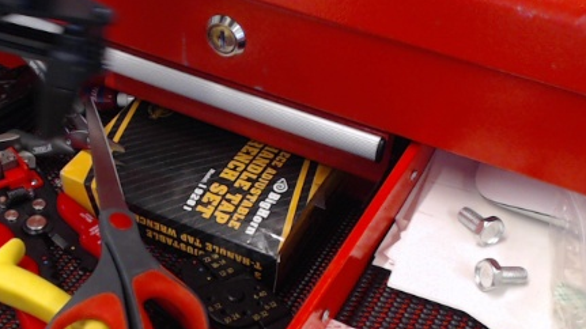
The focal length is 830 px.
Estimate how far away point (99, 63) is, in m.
0.36
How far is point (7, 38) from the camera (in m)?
0.36
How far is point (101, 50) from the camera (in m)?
0.35
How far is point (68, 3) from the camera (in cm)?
34.5
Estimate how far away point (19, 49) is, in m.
0.36
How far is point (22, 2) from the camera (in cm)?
33.7
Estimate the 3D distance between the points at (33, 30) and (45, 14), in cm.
2.3
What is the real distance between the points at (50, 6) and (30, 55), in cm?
2.8
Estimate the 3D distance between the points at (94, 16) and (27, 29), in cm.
3.7
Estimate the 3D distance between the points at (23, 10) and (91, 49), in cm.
3.3
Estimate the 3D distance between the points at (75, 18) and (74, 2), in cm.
1.1
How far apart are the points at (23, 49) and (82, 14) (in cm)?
3.5
